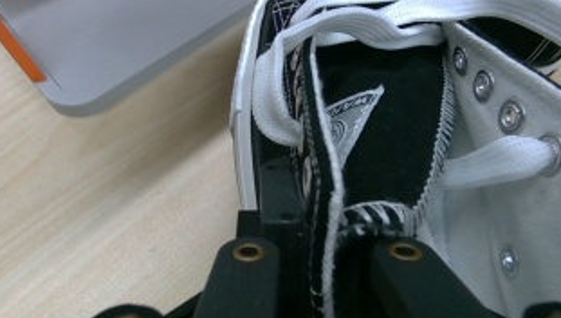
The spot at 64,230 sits 8 inches from the camera.
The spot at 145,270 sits 7 inches from the camera.
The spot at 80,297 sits 7 inches from the camera.
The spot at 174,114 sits 9 inches from the camera.
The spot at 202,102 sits 9 inches from the camera.
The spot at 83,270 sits 7 inches from the camera.
